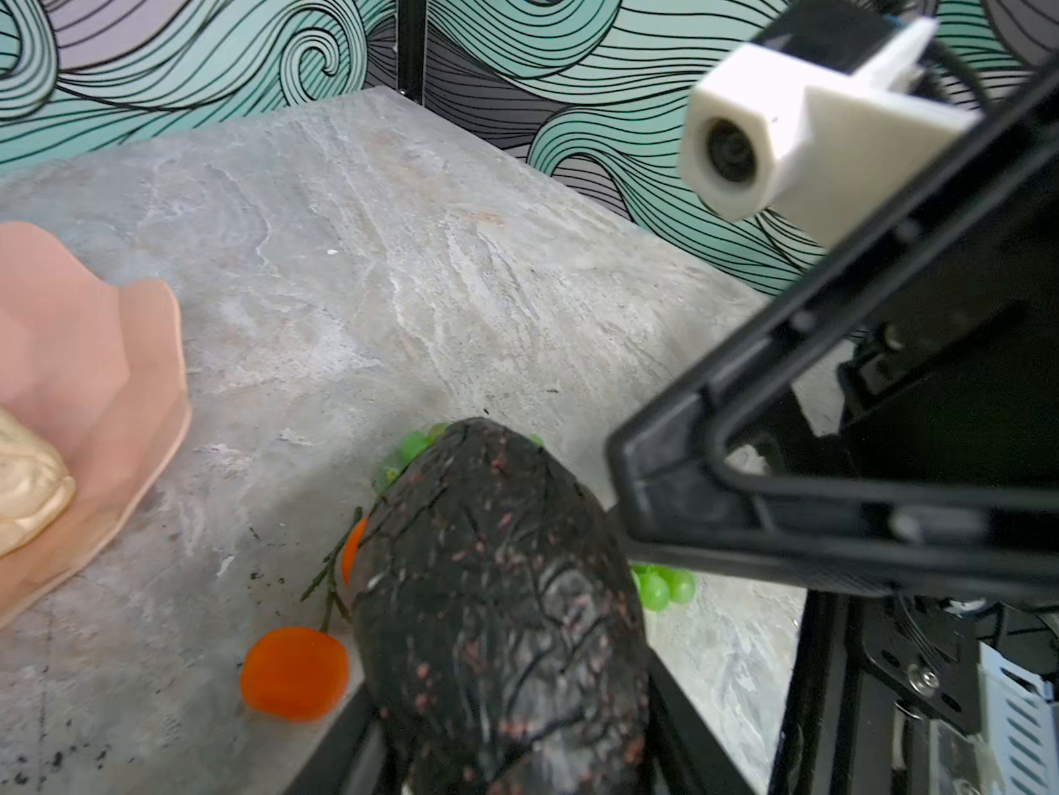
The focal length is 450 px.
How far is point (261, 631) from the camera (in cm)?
22.3
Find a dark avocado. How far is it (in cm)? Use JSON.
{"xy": [493, 594], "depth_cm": 6.9}
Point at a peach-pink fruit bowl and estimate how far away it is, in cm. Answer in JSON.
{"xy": [65, 346], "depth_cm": 26.5}
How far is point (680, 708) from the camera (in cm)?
7.4
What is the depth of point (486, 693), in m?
0.064
